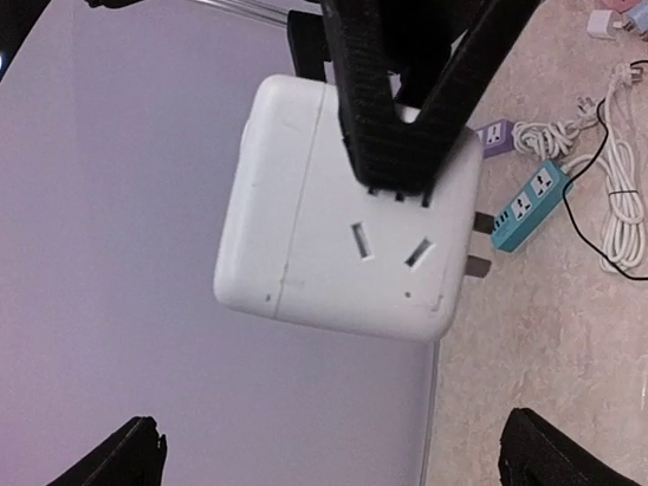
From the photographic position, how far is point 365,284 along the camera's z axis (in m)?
0.093

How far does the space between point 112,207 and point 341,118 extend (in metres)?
0.654

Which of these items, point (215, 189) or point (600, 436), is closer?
point (600, 436)

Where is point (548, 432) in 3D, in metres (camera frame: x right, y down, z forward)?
(0.049, 0.042, 0.077)

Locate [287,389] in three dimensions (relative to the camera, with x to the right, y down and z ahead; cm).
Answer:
(-6.0, 24.3, 66.3)

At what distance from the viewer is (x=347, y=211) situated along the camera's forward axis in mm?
92

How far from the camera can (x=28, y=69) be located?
2.056 feet

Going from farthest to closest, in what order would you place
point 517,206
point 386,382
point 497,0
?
point 386,382
point 517,206
point 497,0

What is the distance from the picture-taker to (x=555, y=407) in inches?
17.99

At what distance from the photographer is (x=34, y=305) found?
54.9cm

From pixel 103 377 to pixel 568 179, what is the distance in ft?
2.462

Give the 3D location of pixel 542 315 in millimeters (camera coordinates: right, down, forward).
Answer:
(305, 102, 525)

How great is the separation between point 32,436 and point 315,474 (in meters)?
0.471

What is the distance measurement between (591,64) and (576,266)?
0.307 metres

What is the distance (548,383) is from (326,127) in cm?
53.5

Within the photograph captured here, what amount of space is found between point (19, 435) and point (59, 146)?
0.494 m

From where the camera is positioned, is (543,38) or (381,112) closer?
(381,112)

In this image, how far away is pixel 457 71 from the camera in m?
0.085

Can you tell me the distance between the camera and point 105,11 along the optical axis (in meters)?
0.714

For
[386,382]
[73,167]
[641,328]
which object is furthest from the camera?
[386,382]

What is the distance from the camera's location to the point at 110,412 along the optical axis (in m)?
0.554

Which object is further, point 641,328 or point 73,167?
point 73,167

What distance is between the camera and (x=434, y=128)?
8.7cm
